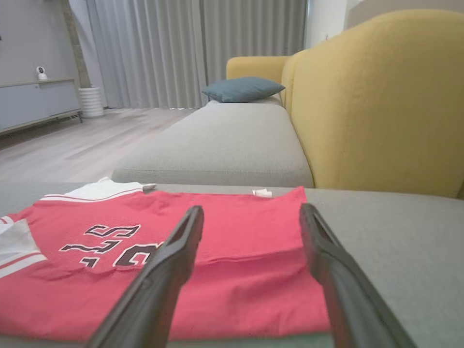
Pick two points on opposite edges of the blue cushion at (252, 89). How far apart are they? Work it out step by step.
Actual size ≈ 58.8 cm
Edge pixels: (204, 89), (282, 89)
Size in the image = 282 − 204 = 78 px
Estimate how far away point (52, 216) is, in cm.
33.8
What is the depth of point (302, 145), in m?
0.89
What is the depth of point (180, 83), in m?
3.55
